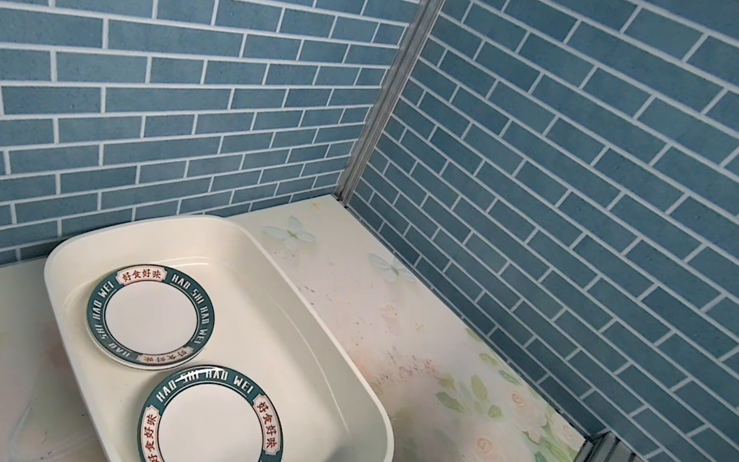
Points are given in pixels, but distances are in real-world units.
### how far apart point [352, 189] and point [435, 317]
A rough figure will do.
About 40 cm.

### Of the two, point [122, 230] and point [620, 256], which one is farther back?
Point [620, 256].

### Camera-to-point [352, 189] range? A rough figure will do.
About 114 cm.

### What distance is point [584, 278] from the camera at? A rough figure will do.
About 87 cm.

